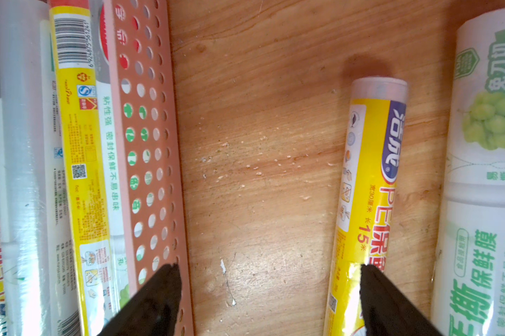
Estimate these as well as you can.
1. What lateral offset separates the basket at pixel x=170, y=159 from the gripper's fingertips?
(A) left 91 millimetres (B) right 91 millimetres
A
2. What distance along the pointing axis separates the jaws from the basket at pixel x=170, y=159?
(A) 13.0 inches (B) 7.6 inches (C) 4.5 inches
C
